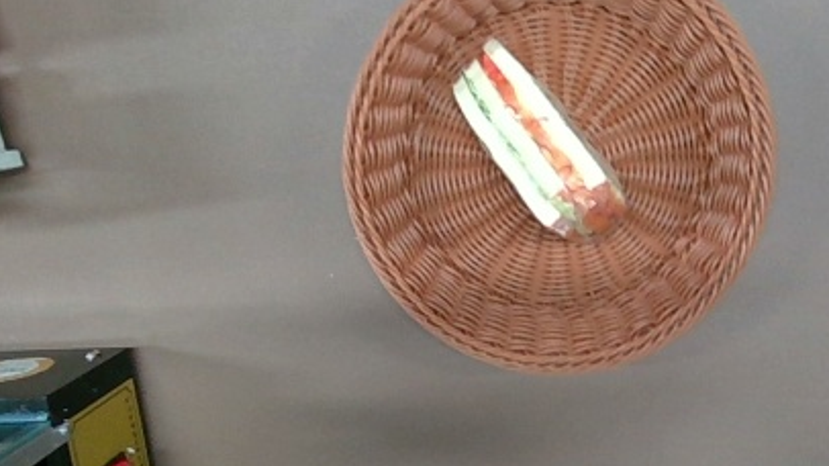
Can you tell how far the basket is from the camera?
0.558m

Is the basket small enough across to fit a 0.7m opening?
Yep

